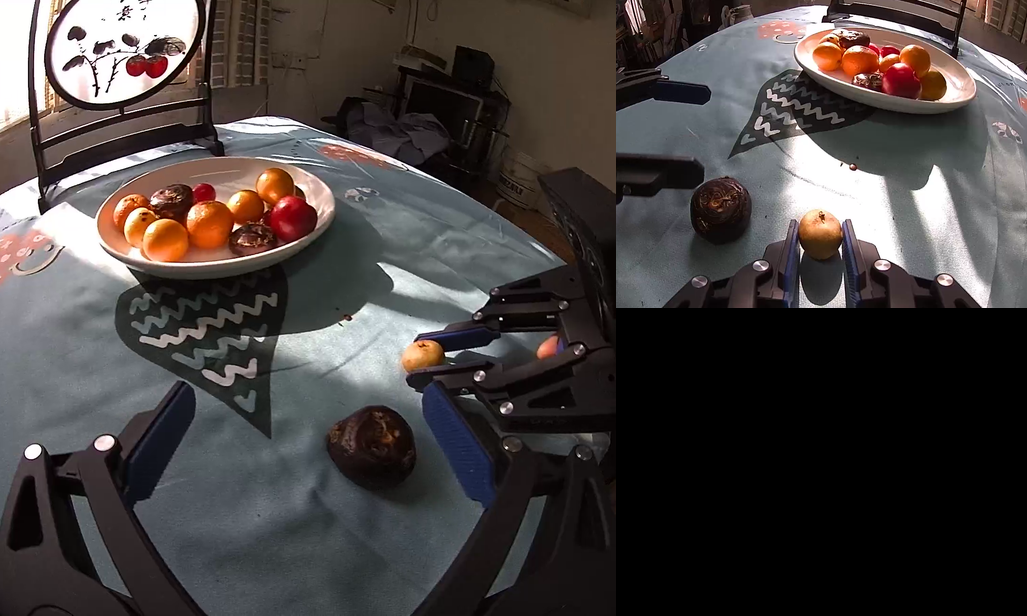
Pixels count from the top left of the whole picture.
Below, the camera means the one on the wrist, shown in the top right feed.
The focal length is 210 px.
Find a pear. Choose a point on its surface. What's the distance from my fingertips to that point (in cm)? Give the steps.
Where the fingertips would meet: pixel (825, 231), depth ≈ 12.9 cm
Pear: pixel (819, 233), depth ≈ 10.4 cm
Ahead = object depth − fingertip depth = 10.4 − 12.9 = -2.5 cm
Right of the fingertips ≈ -0.3 cm
Down from the fingertips ≈ -0.6 cm
Total distance = √(ahead² + right² + down²) = √((-2.5)² + (-0.3)² + (-0.6)²) = 2.6 cm
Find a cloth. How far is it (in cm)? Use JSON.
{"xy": [943, 223], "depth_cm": 12.8}
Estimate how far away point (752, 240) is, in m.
0.126
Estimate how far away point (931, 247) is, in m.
0.117
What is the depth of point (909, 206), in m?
0.139
